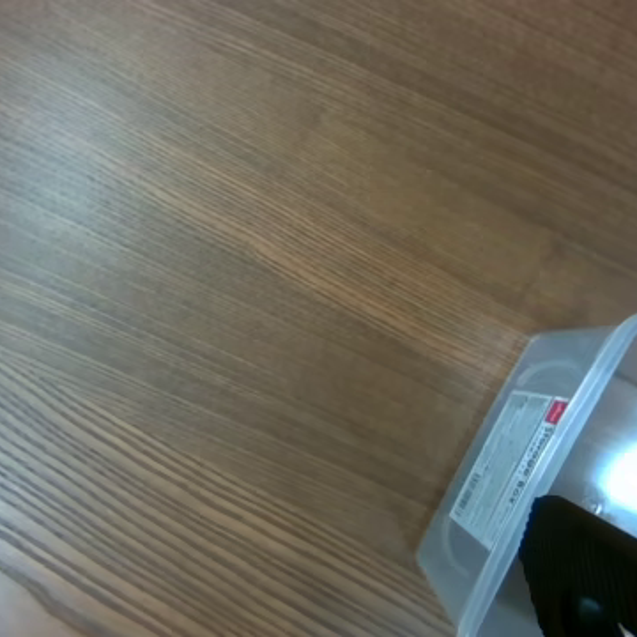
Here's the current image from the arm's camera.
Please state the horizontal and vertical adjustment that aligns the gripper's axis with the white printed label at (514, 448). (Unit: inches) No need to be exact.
Right by 5 in, then down by 5 in.
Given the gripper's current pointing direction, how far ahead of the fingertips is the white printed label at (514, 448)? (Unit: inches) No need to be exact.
7 in.
